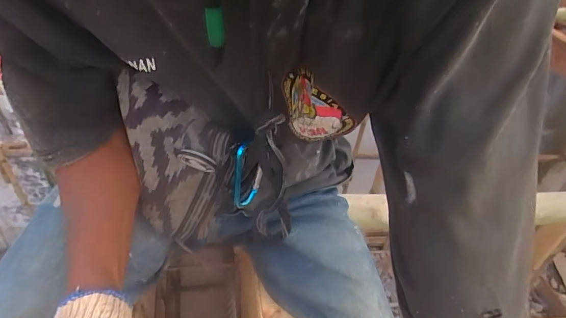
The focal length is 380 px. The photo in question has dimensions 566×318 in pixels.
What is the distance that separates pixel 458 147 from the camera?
0.596 feet

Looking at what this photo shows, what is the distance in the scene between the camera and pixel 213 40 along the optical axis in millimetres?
244

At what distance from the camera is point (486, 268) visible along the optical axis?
0.597ft

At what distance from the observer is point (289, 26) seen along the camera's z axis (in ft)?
0.797

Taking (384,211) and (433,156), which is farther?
(384,211)

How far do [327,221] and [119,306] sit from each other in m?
0.267

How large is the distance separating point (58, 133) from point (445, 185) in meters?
0.305

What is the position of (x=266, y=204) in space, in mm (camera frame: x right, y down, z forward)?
(-20, 55, 463)

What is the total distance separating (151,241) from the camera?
1.465 ft

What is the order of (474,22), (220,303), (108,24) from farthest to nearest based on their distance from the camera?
(220,303)
(108,24)
(474,22)

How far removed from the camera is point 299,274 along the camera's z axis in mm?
462

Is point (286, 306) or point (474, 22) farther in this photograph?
point (286, 306)

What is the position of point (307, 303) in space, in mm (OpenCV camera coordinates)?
(29, 171, 452)

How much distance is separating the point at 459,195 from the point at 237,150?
202 mm

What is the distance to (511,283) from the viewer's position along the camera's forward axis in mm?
186

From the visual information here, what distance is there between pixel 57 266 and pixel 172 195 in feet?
0.419

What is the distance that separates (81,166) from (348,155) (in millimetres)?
340

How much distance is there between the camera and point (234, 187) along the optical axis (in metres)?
0.359

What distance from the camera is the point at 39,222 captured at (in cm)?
40.2

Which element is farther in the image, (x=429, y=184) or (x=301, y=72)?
(x=301, y=72)

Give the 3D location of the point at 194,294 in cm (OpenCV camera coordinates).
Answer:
(-23.3, 35.8, 100.9)

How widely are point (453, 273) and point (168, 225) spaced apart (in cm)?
30.6

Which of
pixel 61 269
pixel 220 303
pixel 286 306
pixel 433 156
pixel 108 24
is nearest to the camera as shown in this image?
pixel 433 156
